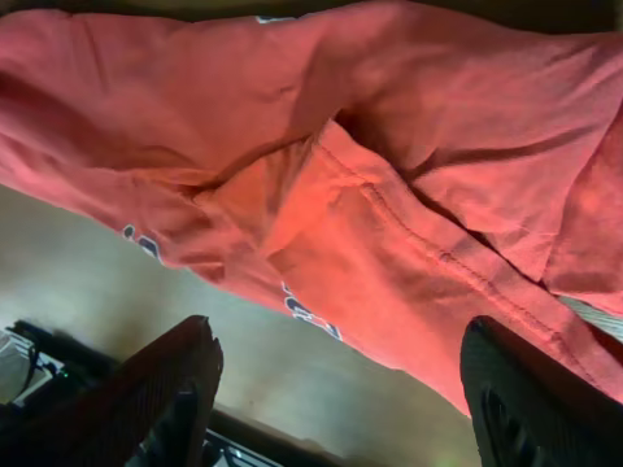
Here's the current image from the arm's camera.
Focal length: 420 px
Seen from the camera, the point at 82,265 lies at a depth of 19.4in.
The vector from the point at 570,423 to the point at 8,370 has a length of 114.9in.
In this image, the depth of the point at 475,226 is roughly 6.3in.
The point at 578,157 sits 5.2in from the camera.
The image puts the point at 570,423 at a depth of 2.4in.
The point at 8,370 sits 92.7in from the camera.
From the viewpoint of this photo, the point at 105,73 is 10.9in away.
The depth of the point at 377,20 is 6.6in.
